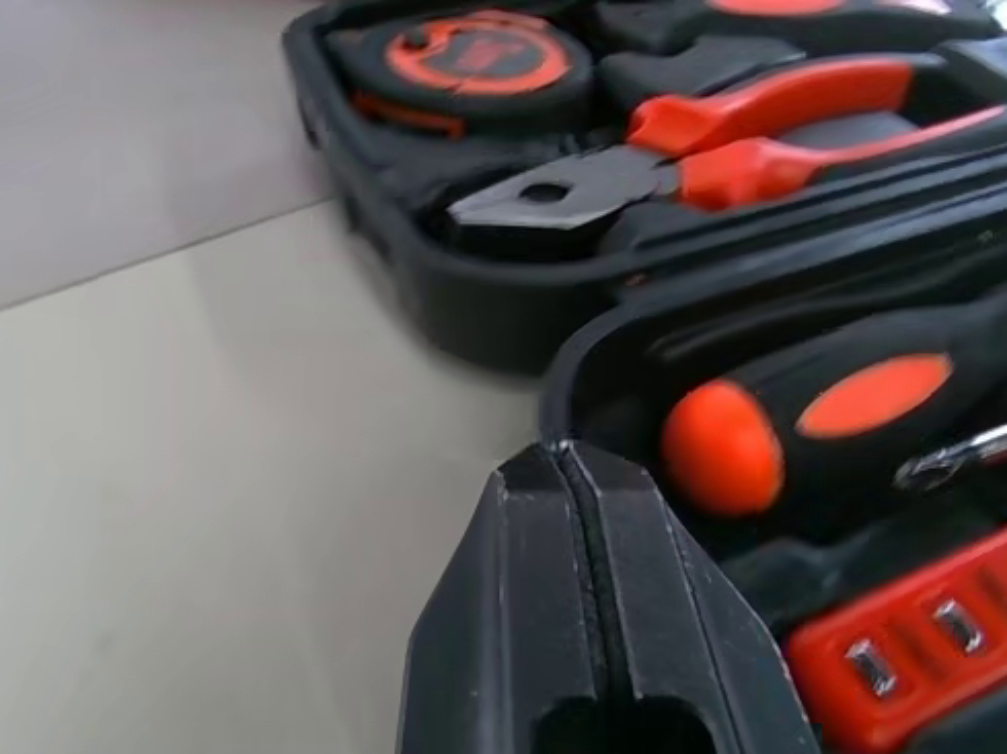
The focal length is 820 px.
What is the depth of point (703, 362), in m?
0.142
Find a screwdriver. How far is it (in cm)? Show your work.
Pixel: (829, 411)
Edges: (851, 325), (903, 462)
Span in the image = √((903 − 851)² + (462 − 325)²) = 147 px
Actual span ≈ 2.4 cm
Distance from the camera = focal length × actual span ÷ span in the image = 820 × 2.4 ÷ 147 = 13.4 cm
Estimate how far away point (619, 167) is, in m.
0.179
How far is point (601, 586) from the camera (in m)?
0.066
